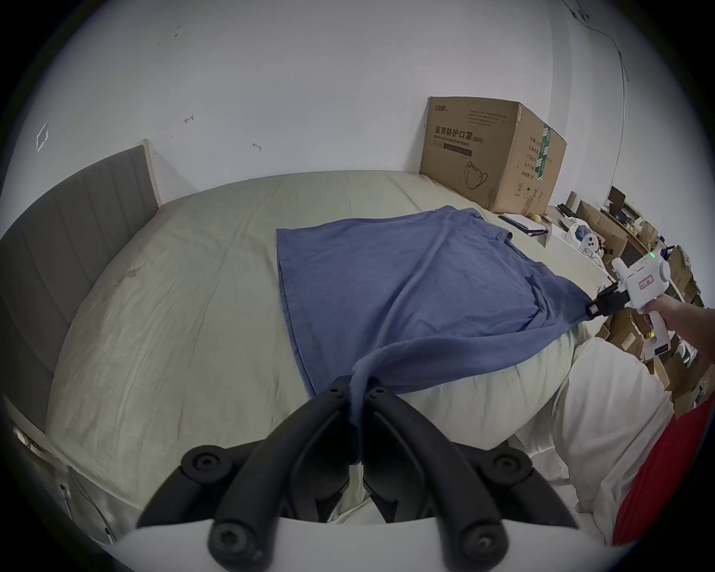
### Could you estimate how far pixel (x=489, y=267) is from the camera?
approximately 41 cm

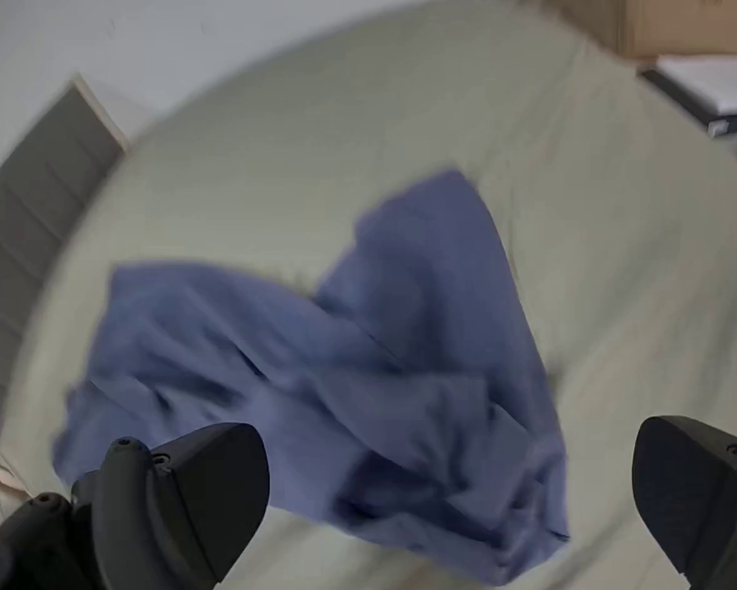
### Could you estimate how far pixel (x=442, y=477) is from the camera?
approximately 18 cm

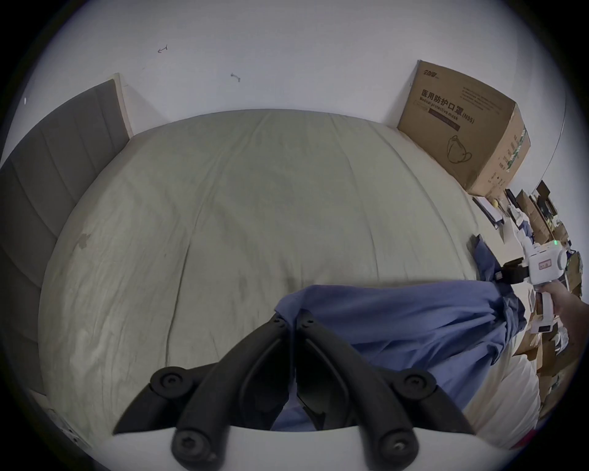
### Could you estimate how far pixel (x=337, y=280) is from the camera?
approximately 21 cm

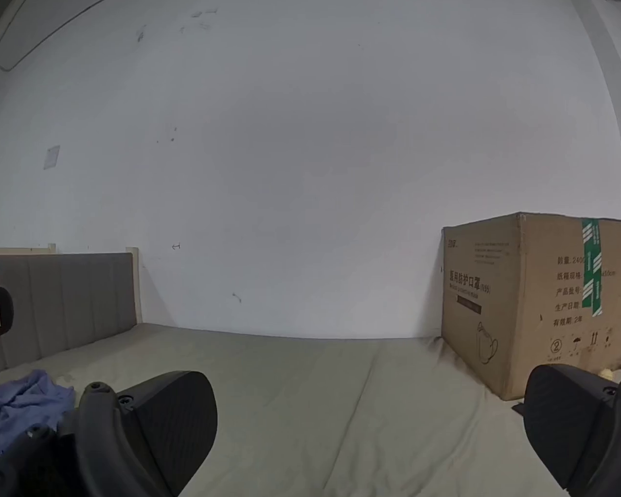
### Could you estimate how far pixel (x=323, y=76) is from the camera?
approximately 119 cm

